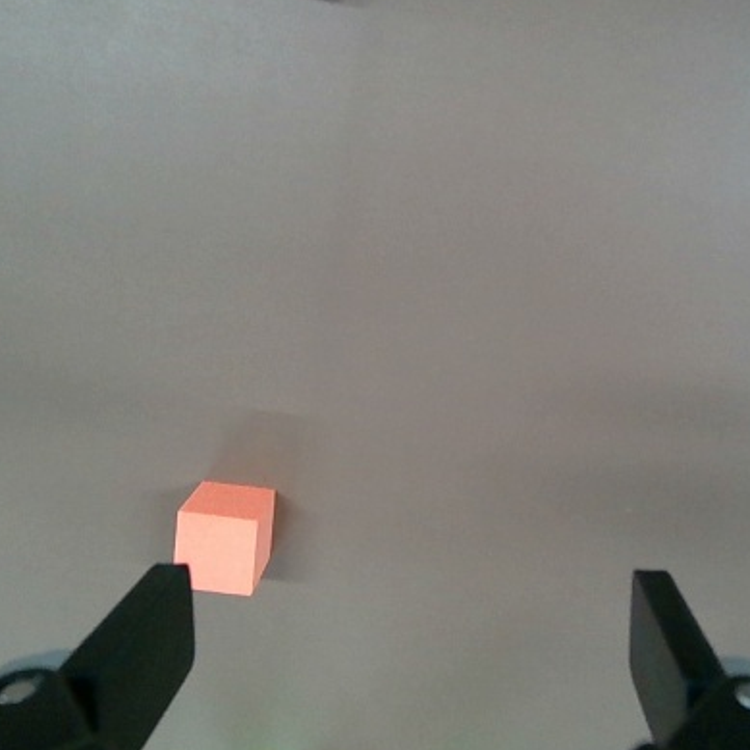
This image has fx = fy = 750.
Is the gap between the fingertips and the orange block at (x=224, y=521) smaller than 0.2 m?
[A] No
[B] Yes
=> A
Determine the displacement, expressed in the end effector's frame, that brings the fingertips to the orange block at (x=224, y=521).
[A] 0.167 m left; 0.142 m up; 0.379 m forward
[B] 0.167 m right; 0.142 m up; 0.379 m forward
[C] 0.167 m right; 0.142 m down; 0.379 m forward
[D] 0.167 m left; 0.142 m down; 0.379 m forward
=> D
